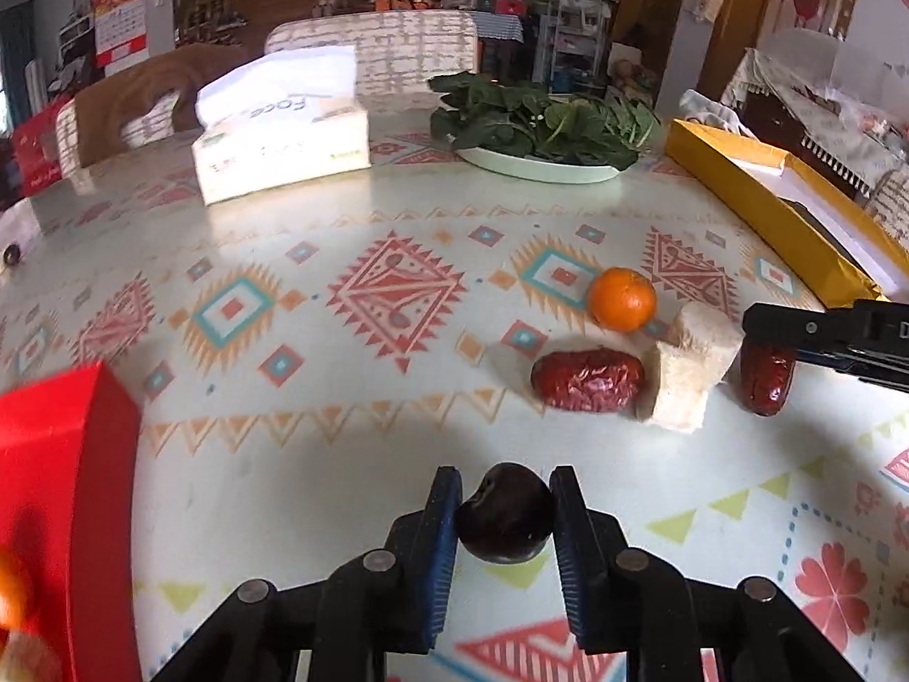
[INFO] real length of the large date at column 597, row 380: 4 cm.
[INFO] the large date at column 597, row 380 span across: 2 cm.
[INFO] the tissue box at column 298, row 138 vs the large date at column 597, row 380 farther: The tissue box.
